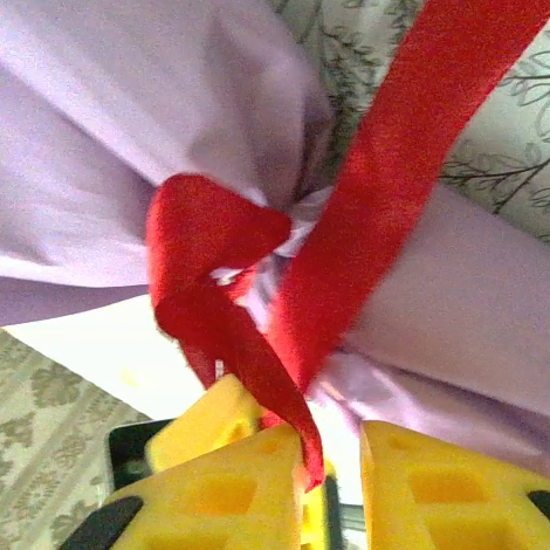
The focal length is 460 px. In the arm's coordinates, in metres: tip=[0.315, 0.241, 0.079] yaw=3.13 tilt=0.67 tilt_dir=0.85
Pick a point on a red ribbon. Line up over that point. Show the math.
Red ribbon: pixel (468, 34)
Where the gripper would land: (364, 377)
Error right in the image ≈ -0.003 m
Error up in the image ≈ 0.056 m
Image right, in the arm's axes = (cos(yaw), sin(yaw)) = (cos(3.13), sin(3.13)) = (-1.000, 0.012)
Image up, in the arm's axes = (-sin(yaw), cos(yaw)) = (-0.012, -1.000)
Move = error right · image right + error up · image up = -0.003 · (-1.000, 0.012) + 0.056 · (-0.012, -1.000) = (0.002, -0.056) m
Target = tip + move = (0.315, 0.241) + (0.002, -0.056) = (0.317, 0.185) m
Length of the move = √(0.002² + (-0.056)²) = 0.056 m
Already lined up (within 0.02 m)? 0.056 ≥ 0.02, so no
